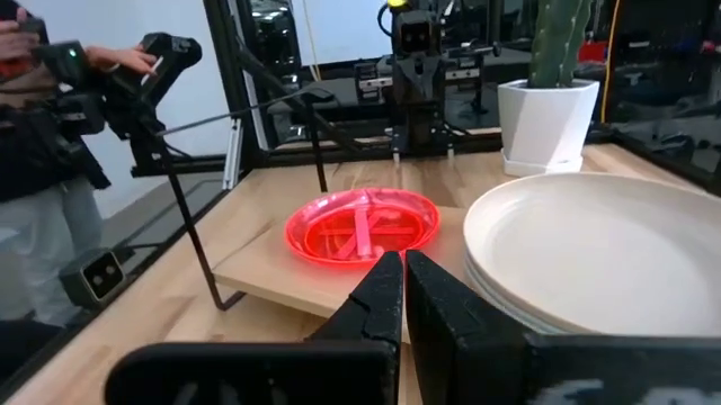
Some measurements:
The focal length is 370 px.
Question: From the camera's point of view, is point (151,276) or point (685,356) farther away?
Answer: point (151,276)

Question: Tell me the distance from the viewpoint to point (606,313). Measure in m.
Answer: approximately 0.228m

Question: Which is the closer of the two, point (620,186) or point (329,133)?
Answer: point (620,186)

